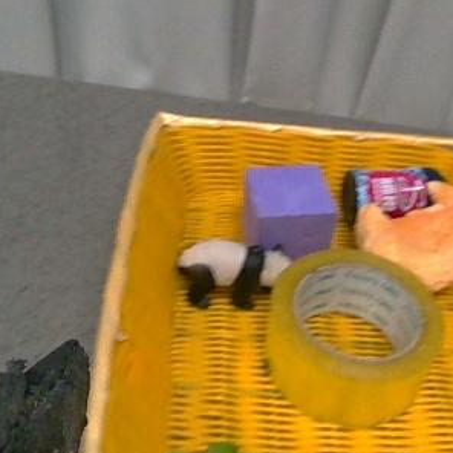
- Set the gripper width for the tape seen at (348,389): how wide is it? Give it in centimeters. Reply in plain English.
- The tape seen at (348,389) is roughly 10.0 centimeters across.
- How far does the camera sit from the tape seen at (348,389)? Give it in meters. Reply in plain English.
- The estimated depth of the tape seen at (348,389) from the camera is 0.350 meters.
